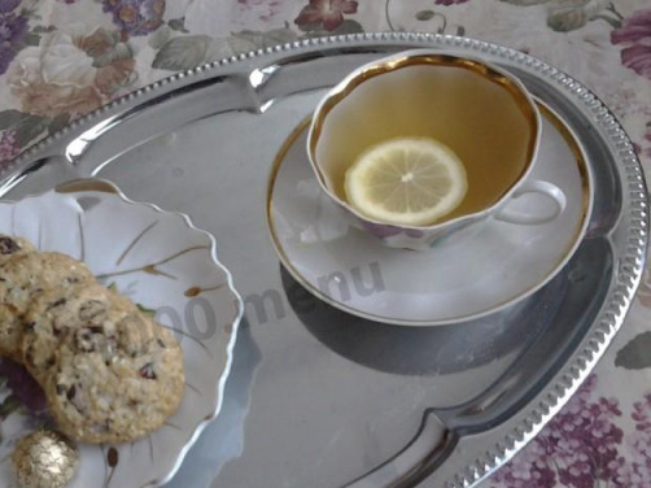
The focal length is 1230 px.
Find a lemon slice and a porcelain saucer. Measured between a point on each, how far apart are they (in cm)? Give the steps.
Lemon slice: pixel (406, 182), depth ≈ 57.2 cm
Porcelain saucer: pixel (436, 269), depth ≈ 54.6 cm
Offset in the image plane ≈ 4.2 cm
Depth offset = 57.2 - 54.6 = 2.6 cm
Distance = sqrt(offset in the image plane^2 + depth offset^2) = sqrt(4.2^2 + 2.6^2) = 4.9 cm
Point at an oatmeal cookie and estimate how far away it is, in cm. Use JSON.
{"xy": [116, 378], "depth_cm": 52.0}
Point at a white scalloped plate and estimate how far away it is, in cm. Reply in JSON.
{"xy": [105, 471], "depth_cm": 52.6}
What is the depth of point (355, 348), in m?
0.555
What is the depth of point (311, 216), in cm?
56.8
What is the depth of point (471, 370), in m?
0.540
